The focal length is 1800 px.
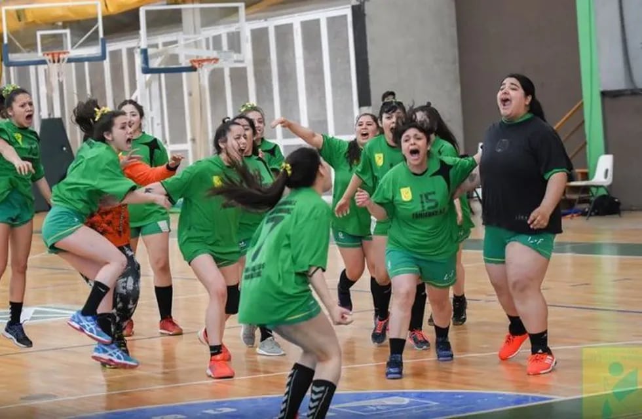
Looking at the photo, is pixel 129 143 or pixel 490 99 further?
pixel 490 99

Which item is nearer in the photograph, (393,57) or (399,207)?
(399,207)

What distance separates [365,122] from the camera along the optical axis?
1393 centimetres

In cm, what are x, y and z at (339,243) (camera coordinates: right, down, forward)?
(14, 27, 1415)

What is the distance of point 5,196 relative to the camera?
13.5 meters

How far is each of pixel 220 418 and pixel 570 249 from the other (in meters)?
11.8

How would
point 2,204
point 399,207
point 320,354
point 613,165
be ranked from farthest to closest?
point 613,165
point 2,204
point 399,207
point 320,354

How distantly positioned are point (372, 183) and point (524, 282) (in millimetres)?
2563

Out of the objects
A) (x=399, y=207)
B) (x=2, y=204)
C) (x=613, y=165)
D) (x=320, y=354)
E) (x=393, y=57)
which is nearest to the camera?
(x=320, y=354)

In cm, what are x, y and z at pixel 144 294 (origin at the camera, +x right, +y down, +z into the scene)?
(-183, 89, 1870)

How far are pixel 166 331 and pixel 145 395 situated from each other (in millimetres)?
3597

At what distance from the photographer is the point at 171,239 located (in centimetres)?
2845

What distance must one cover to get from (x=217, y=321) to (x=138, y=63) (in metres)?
25.3

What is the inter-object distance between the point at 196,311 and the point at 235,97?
20060mm

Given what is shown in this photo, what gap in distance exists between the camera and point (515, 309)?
457 inches

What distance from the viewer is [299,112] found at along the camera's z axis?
114ft

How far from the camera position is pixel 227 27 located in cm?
3433

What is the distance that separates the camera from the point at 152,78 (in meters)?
37.1

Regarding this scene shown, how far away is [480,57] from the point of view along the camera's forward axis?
3223cm

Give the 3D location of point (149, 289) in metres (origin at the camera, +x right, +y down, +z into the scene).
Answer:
(-1.85, 0.87, 19.49)

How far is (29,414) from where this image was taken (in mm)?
10331

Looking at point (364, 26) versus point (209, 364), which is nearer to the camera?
point (209, 364)

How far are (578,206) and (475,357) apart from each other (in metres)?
16.2
